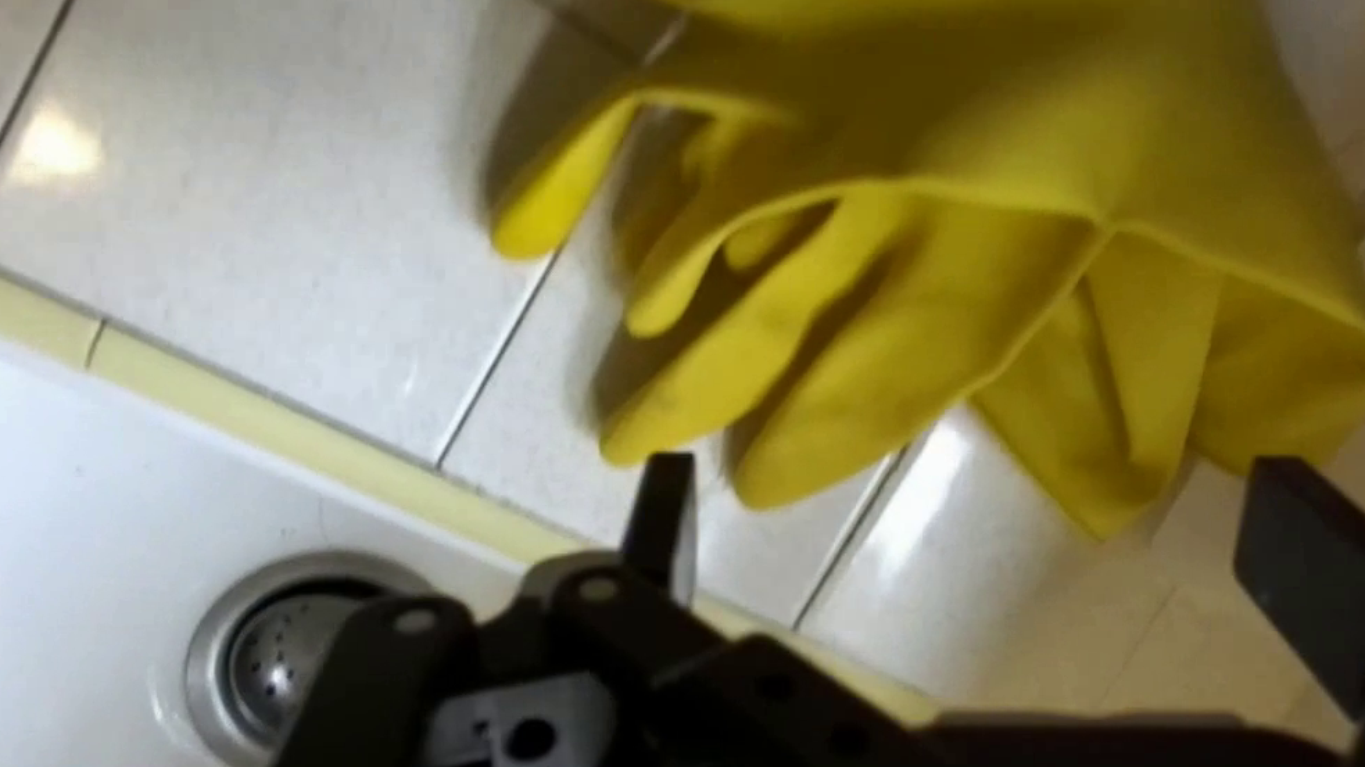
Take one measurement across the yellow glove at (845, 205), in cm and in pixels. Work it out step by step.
Real span: about 21.3 cm
Endpoints: (504, 205), (1347, 205)
Apparent span = 1347 - 504 = 843 px
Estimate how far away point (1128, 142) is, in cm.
23.8
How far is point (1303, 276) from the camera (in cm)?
24.8
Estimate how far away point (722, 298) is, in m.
0.249
